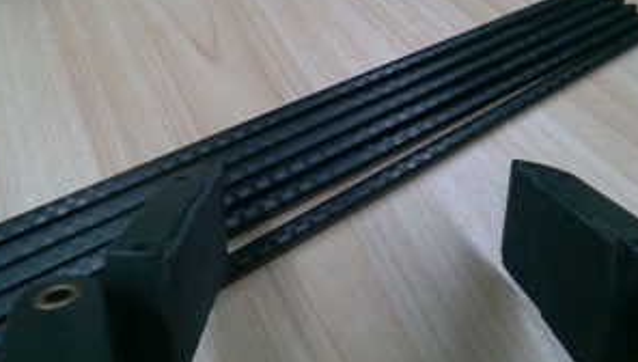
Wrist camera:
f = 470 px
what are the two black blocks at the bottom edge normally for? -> gripping and holding objects
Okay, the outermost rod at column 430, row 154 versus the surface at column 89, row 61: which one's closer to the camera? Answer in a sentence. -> That would be the outermost rod at column 430, row 154.
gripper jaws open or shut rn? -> The jaws are open, with a wide gap between them.
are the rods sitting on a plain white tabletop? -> no, it's a wood-grain surface
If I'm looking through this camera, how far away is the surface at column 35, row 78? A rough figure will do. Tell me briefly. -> Roughly 6 inches.
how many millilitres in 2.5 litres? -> 2500 ml
